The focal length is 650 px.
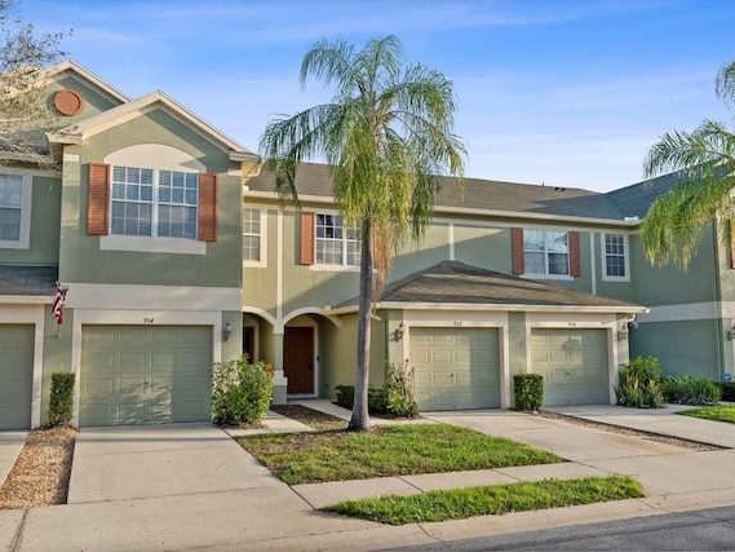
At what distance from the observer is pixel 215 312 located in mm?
14619

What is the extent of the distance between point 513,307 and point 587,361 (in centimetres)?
296

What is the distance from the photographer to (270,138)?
12846 mm

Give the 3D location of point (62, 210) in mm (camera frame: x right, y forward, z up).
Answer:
(-6417, 13759, 1386)

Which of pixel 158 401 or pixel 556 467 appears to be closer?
pixel 556 467

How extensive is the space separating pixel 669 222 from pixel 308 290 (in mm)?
9677

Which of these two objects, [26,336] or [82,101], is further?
[82,101]

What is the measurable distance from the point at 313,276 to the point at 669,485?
11475 millimetres

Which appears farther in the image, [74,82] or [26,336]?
[74,82]

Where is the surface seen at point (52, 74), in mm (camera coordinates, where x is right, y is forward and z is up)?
(-7334, 15209, 4689)

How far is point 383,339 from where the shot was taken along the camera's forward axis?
15826mm

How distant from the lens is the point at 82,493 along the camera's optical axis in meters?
8.41

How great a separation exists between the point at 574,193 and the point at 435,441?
16137 millimetres

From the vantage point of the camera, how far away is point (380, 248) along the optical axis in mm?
13030

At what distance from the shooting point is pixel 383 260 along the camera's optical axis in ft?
43.1

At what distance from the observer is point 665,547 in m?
6.40

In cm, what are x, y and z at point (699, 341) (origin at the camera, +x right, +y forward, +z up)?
(1010, 1979, -201)

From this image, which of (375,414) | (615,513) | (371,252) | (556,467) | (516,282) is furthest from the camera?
(516,282)

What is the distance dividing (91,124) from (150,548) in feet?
33.7

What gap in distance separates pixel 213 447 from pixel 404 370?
5559mm

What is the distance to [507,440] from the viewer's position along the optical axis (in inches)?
470

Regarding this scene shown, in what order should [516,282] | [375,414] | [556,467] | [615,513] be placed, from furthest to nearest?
1. [516,282]
2. [375,414]
3. [556,467]
4. [615,513]

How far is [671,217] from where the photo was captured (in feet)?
53.8
